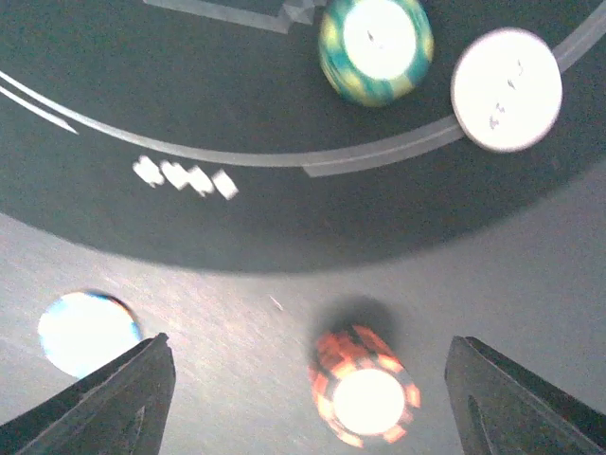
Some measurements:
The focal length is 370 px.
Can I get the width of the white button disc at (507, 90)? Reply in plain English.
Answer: About 4.9cm.
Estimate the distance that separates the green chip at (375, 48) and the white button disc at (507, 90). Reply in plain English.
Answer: About 6.5cm.
